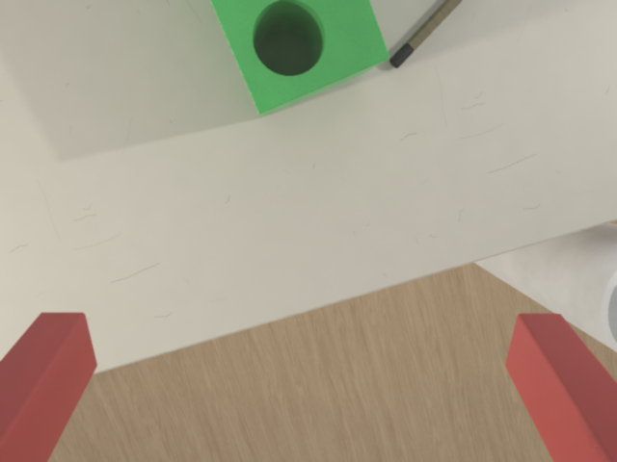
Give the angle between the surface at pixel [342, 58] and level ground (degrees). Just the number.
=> 0
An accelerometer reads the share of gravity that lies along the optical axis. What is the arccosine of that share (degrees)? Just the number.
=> 12
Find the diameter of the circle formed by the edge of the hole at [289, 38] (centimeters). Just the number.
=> 3.5
